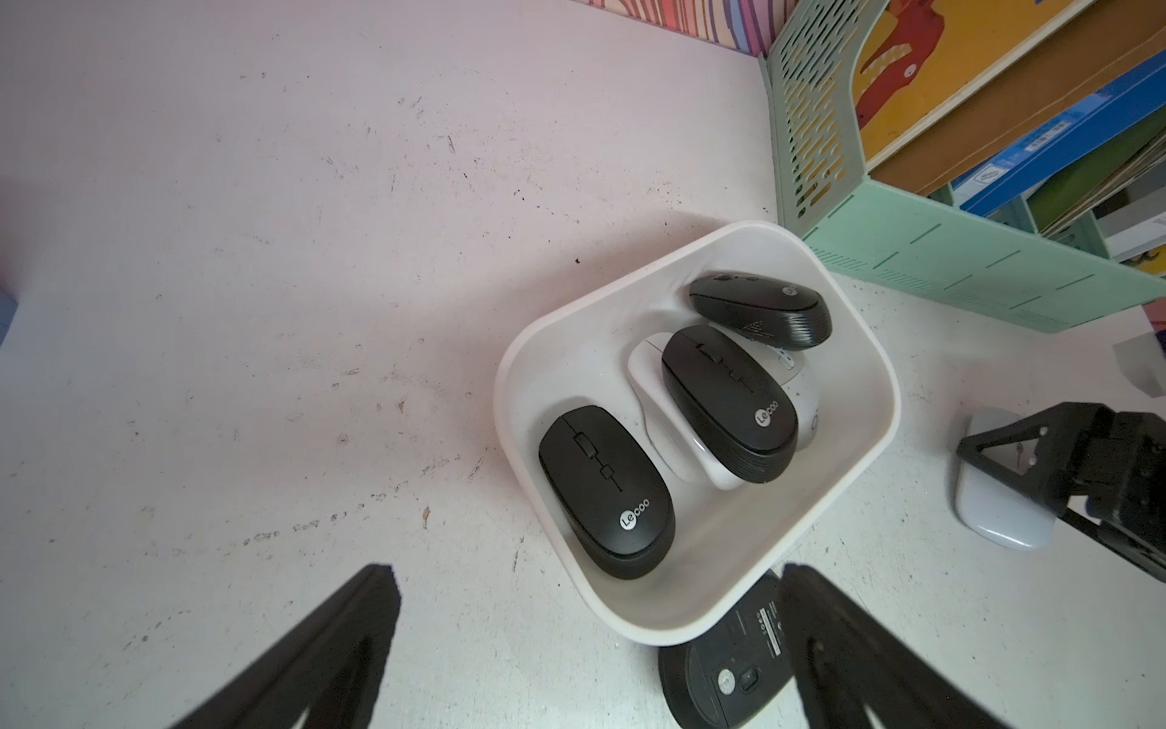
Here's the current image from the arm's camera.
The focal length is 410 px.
Prompt: How wide do my fingers need to spread to hold the black mouse @ (609, 487)? Tell me briefly.
Response: The black mouse @ (609, 487) has a width of 58 mm.

Prompt: What distance is the black mouse @ (609, 487) from the camera at? Tell me briefly.
Response: Looking through the camera, the black mouse @ (609, 487) is about 231 mm away.

